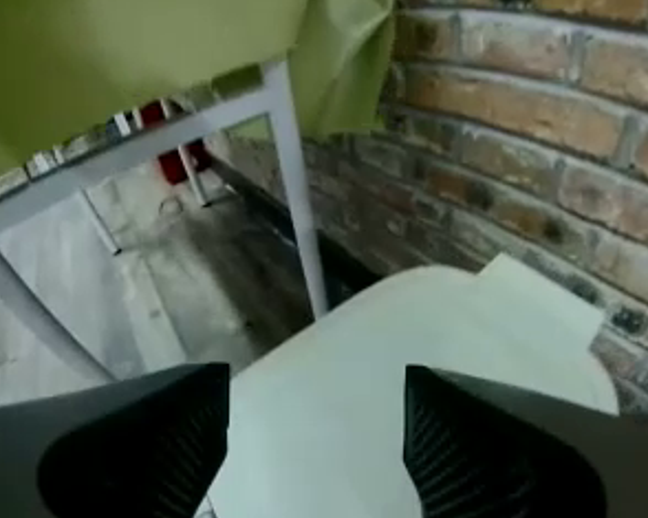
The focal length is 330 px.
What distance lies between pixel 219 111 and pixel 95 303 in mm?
881

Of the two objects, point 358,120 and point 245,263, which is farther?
point 245,263

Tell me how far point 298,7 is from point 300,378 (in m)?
0.301

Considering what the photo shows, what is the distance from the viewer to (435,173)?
1.327 feet

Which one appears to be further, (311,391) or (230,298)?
(230,298)

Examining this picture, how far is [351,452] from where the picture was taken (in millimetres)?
186

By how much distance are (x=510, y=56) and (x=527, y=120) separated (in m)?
0.062

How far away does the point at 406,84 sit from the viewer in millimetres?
357

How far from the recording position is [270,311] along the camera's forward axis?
0.792m

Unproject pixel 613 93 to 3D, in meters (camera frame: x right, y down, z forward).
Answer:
(0.230, -0.122, 0.194)

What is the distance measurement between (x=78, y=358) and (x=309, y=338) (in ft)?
1.033

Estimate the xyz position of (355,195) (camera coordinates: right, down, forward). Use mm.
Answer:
(57, -113, 584)

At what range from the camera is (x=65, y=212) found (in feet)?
4.384

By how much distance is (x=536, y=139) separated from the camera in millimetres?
273

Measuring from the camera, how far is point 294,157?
15.44 inches

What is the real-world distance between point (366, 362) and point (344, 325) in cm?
3.4

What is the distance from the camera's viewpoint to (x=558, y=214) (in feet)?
0.974

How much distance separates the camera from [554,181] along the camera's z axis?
28.2 centimetres

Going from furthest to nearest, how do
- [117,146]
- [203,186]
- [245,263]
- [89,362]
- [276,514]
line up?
[203,186]
[245,263]
[89,362]
[117,146]
[276,514]

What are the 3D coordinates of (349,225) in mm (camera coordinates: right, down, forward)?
(51, -66, 662)

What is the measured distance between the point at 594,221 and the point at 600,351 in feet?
0.566

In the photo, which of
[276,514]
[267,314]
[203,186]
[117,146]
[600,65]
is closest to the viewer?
[276,514]
